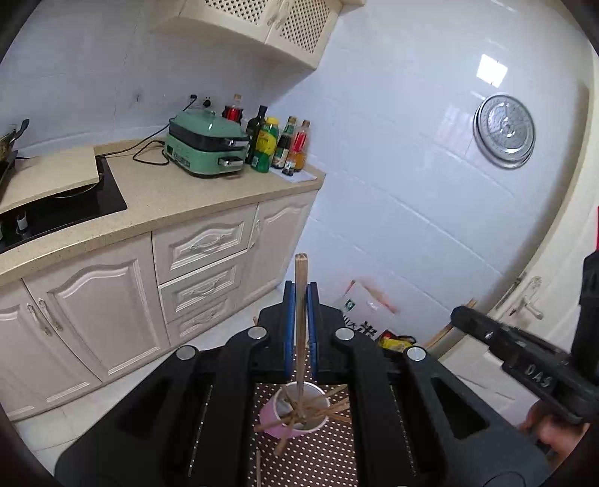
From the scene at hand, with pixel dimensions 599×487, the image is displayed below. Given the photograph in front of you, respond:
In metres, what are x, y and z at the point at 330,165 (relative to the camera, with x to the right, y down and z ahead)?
(0.138, -0.323, 1.071)

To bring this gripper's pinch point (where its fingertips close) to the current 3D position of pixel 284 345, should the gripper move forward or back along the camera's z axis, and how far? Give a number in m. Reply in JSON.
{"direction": "back", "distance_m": 0.053}

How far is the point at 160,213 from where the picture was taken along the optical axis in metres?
0.514

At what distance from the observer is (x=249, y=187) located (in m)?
0.806

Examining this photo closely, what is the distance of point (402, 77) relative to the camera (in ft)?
2.455

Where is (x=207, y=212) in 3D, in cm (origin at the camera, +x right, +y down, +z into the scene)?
(-27.2, -6.0, 63.6)

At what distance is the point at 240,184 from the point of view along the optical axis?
804 mm

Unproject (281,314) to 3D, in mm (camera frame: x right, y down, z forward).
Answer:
(-9, 35, 96)

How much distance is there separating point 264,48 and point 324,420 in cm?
116.0

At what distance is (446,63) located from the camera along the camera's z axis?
612mm

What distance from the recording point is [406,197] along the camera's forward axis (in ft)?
2.956

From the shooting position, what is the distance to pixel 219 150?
2.308 ft

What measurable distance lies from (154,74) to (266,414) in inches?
45.16

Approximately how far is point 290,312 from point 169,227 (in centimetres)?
57.5

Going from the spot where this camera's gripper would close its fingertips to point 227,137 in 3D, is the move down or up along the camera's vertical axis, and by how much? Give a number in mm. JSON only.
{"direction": "up", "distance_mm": 352}

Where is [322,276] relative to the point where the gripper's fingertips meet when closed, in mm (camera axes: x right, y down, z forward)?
(119, 207, 1142)

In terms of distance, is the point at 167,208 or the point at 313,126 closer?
the point at 167,208

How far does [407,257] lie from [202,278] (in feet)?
2.835

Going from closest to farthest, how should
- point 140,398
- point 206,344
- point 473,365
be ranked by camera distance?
point 140,398, point 473,365, point 206,344

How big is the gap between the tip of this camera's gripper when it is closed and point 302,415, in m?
0.242

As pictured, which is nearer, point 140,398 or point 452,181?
point 140,398

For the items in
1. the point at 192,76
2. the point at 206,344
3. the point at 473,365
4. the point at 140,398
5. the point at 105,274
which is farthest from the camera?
the point at 206,344

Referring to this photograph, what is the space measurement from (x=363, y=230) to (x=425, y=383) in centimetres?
104.1

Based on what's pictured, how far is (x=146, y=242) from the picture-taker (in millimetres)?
509

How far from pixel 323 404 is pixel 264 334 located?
274 mm

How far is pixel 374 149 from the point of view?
927 mm

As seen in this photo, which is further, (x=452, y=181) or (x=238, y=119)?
(x=238, y=119)
